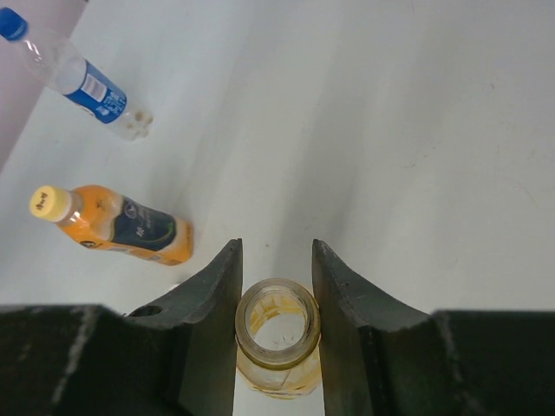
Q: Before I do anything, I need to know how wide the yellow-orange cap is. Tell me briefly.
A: The yellow-orange cap: about 3.3 cm.
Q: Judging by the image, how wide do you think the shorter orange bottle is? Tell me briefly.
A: 5.8 cm
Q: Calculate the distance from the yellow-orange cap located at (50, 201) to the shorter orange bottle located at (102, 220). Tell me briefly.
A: Around 4.9 cm, point to point.
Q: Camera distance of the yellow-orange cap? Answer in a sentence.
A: It's about 29.2 cm away.
